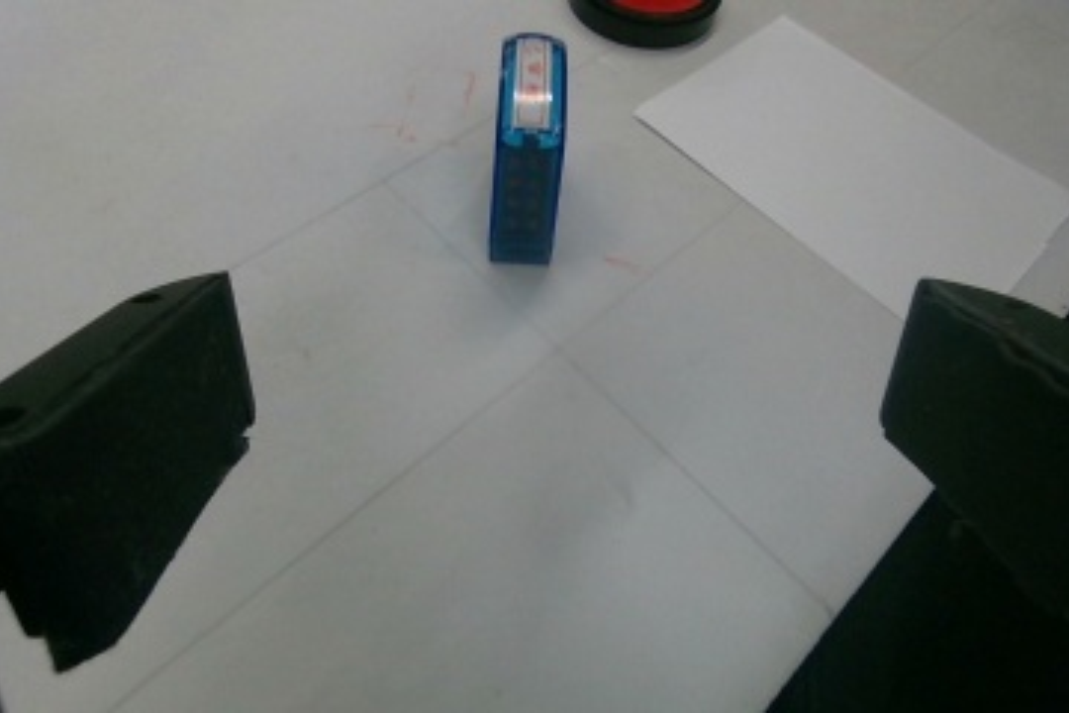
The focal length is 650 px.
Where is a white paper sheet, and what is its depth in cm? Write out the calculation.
Location: (910, 203)
Edges: (722, 58), (1016, 279)
Size in pixels = √((1016 - 722)² + (279 - 58)²) = 368 px
Real size ≈ 14.6 cm
Distance from the camera = focal length · real size / size in pixels = 650 · 14.6 / 368 = 25.8 cm
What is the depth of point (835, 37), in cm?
29.4
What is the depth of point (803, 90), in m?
0.27
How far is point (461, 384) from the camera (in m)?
0.20
